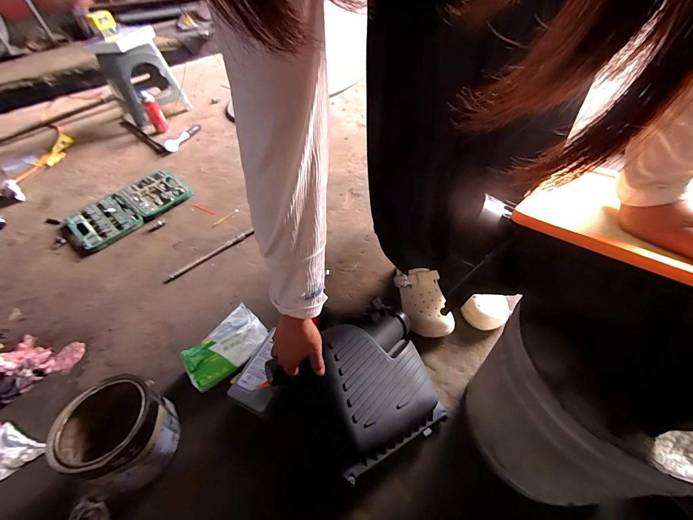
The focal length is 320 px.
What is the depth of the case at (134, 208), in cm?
117.5
